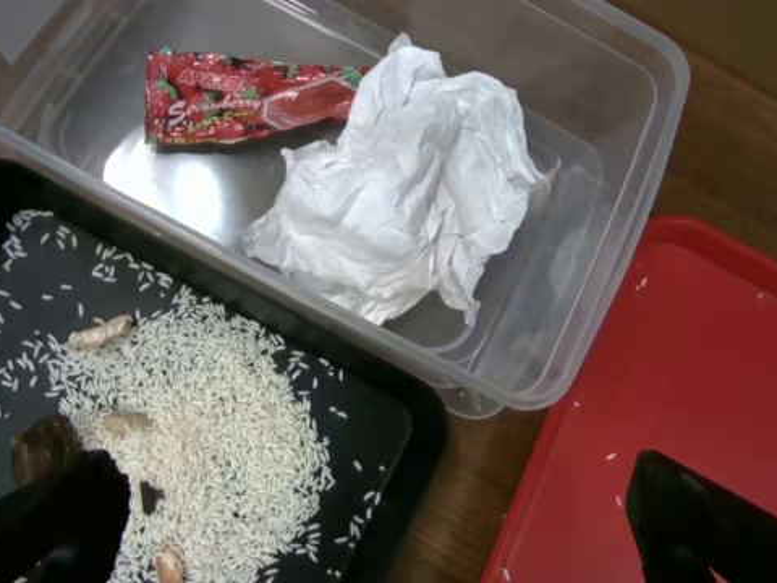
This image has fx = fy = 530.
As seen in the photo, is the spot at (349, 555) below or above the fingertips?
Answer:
Below.
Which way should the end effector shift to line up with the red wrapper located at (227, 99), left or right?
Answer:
left
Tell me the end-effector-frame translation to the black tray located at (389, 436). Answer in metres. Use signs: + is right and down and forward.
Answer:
[0.007, 0.124, 0.152]
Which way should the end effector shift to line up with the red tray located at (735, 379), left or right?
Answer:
right
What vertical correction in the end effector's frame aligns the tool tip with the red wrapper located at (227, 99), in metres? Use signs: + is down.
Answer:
-0.039
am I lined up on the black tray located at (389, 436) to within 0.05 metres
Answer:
No.
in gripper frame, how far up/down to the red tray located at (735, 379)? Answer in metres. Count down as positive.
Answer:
0.116
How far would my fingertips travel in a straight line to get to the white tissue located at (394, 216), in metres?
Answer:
0.186
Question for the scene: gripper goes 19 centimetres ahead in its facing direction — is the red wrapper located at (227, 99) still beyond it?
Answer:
Yes.
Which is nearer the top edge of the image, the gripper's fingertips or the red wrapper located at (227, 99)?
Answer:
The red wrapper located at (227, 99).
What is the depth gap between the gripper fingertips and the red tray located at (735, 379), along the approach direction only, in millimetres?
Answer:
193
